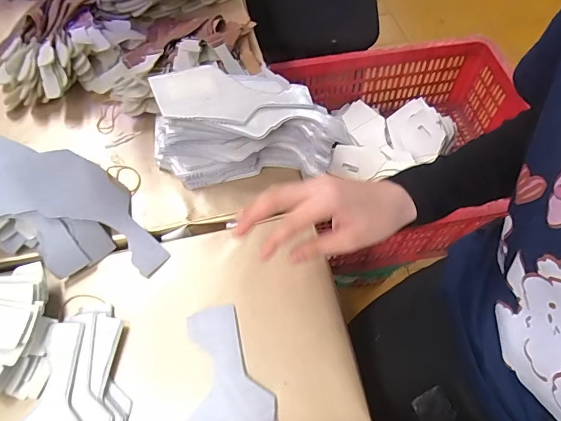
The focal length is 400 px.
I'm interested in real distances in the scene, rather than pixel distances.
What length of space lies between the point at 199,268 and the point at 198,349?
0.285 ft

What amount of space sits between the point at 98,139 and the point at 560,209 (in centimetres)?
49.9

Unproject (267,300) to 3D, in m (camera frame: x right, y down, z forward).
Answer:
(-0.014, 0.093, 0.413)

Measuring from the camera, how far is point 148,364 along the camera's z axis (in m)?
0.381

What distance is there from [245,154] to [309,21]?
1020 mm

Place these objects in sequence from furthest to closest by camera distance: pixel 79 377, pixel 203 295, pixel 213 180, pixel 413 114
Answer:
pixel 413 114 → pixel 213 180 → pixel 203 295 → pixel 79 377

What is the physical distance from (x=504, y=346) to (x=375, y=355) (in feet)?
0.680

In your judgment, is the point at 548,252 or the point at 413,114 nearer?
the point at 548,252

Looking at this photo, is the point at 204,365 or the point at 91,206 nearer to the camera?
the point at 204,365

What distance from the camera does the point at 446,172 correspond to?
16.10 inches

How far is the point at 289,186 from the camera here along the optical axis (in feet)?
1.140

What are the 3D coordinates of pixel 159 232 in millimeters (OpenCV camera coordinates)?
(-138, 25, 455)

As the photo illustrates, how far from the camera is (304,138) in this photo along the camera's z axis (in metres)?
0.476

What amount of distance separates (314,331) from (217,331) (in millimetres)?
96

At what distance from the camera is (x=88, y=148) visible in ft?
1.683

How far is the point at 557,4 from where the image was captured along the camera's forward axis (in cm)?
200.8

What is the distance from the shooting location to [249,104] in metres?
0.452

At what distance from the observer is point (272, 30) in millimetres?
1237

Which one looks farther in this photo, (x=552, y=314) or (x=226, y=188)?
(x=226, y=188)

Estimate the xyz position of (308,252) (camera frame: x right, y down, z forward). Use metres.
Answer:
(0.024, 0.036, 0.343)

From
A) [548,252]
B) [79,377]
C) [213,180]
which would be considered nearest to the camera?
[548,252]

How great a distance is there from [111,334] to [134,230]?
0.373ft

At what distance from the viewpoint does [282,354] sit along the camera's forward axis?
1.266 ft
